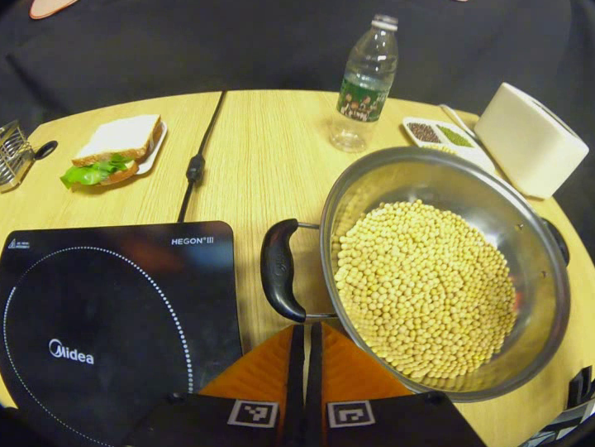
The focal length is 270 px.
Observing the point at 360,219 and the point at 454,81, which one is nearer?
the point at 360,219

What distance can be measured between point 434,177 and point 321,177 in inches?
4.82

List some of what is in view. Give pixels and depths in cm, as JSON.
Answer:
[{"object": "flat black induction cooktop", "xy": [107, 313], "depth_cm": 13.4}, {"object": "black loop handle", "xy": [279, 270], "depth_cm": 14.8}, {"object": "pale wooden table", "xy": [256, 147], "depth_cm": 31.1}, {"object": "round shiny stainless-steel pot", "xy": [525, 247], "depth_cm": 20.6}]

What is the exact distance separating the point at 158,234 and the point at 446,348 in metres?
0.25

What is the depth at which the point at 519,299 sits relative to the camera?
19.3 centimetres

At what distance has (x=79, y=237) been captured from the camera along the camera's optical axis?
0.536 feet

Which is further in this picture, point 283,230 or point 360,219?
point 360,219

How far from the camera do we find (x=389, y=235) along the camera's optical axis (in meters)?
0.23

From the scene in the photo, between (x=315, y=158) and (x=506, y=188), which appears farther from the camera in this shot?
(x=315, y=158)

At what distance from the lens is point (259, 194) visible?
0.26m

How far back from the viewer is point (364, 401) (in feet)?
0.22

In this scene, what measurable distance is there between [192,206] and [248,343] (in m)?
0.15

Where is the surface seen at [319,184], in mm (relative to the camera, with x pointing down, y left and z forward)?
(-48, -23, 278)

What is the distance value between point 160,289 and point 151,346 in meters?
0.04

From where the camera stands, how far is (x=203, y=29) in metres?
0.33

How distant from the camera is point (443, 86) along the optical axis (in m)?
0.46

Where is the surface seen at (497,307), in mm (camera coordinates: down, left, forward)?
(96, -197, 193)

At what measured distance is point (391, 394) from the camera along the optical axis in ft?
0.24
